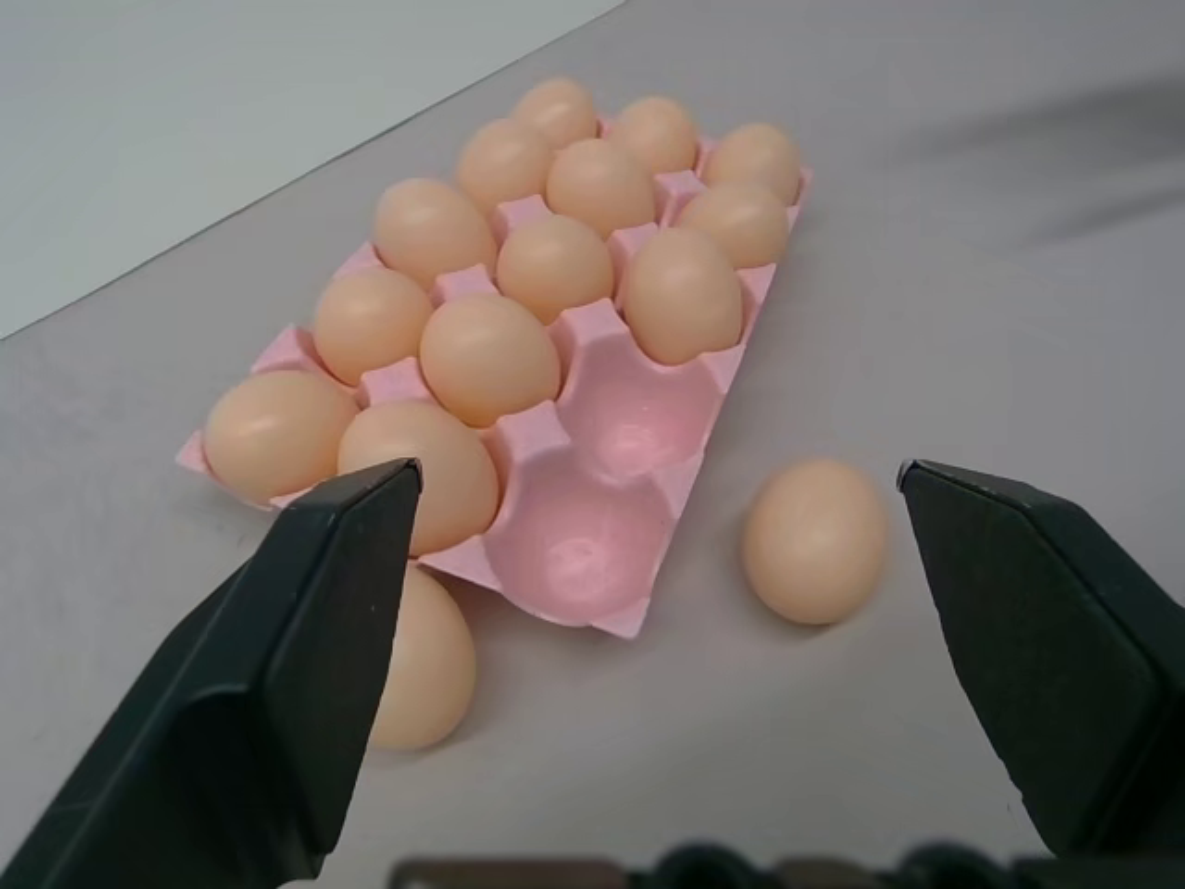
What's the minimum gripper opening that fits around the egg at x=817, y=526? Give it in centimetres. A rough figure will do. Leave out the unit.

4

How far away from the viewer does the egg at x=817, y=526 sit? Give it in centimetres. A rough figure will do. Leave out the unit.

18

